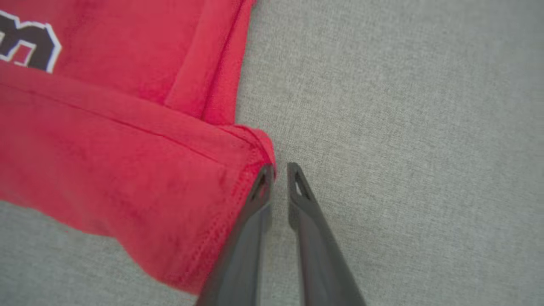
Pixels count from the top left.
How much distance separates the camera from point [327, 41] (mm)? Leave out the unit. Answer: 145
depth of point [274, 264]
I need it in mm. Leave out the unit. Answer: 124
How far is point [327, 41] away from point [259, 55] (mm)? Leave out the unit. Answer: 49
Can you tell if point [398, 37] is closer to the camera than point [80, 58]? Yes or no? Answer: No.
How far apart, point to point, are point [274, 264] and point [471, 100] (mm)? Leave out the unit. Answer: 187
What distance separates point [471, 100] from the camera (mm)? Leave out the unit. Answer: 155
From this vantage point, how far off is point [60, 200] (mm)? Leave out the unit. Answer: 109
